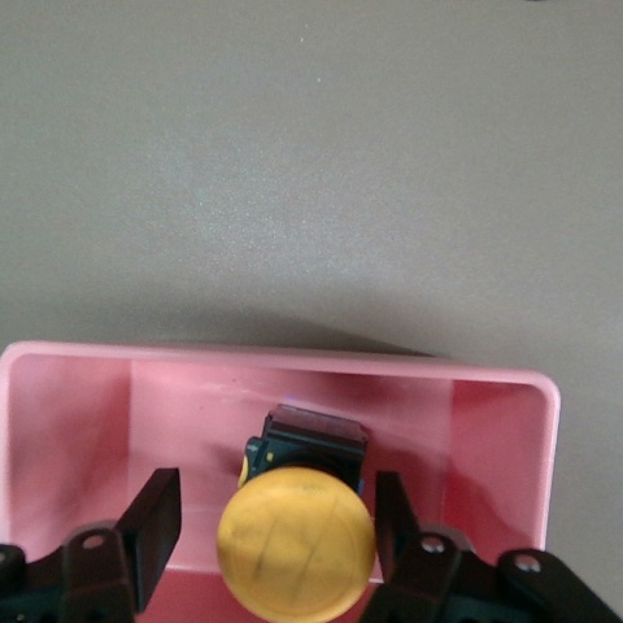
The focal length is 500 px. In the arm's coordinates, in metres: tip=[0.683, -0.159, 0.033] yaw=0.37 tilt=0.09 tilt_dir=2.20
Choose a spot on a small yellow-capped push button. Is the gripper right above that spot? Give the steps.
Small yellow-capped push button: at (293, 543)
Where the gripper would land: (280, 496)
Error right in the image ~ 0.007 m
Error up in the image ~ 0.008 m, ignoring height (the point only appears below the landing spot because of the viewpoint)
Image right, in the arm's axes = (cos(yaw), sin(yaw)) = (cos(0.37), sin(0.37)) = (0.932, 0.362)
Image up, in the arm's axes = (-sin(yaw), cos(yaw)) = (-0.362, 0.932)
Move = error right * image right + error up * image up = 0.007 * (0.932, 0.362) + 0.008 * (-0.362, 0.932) = (0.004, 0.010) m
Goal = tip + move = (0.683, -0.159) + (0.004, 0.010) = (0.687, -0.149) m
Distance to move = sqrt(0.004**2 + 0.010**2) = 0.011 m
Lined up (within 0.02 m)? 0.011 < 0.02, so yes
